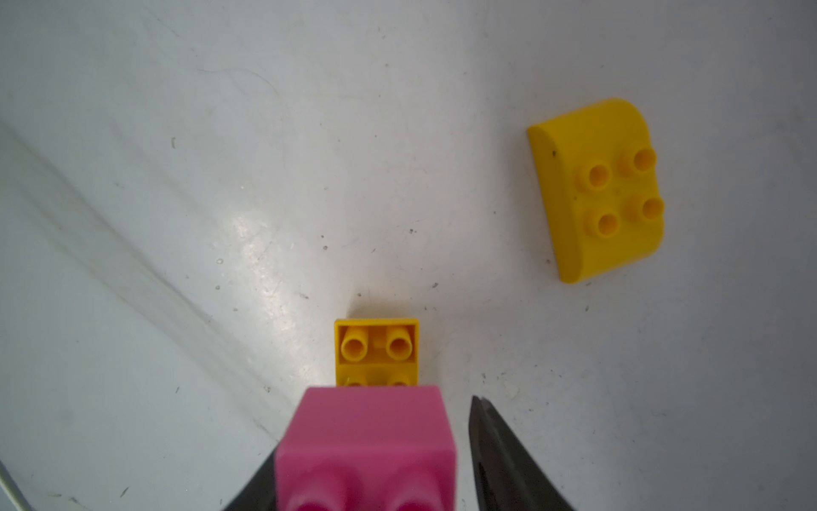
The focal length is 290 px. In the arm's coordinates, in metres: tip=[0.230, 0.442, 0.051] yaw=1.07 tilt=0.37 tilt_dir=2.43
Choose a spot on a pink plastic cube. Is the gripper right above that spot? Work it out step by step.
Pink plastic cube: pixel (367, 451)
Where the gripper would land: (392, 369)
Gap right in the picture ≈ -0.009 m
Gap up in the picture ≈ 0.025 m (measured in the arm's xy plane; from this camera angle, the point appears below the landing spot)
Picture right, in the arm's axes = (cos(yaw), sin(yaw)) = (cos(1.07), sin(1.07)) = (0.480, 0.877)
Picture up, in the arm's axes = (-sin(yaw), cos(yaw)) = (-0.877, 0.480)
Move = gap right × picture right + gap up × picture up = -0.009 × (0.480, 0.877) + 0.025 × (-0.877, 0.480) = (-0.026, 0.004) m
Target = tip + move = (0.230, 0.442) + (-0.026, 0.004) = (0.204, 0.446) m
Distance to move = √((-0.026)² + 0.004²) = 0.026 m
Lined up (within 0.02 m)? 0.026 ≥ 0.02, so no
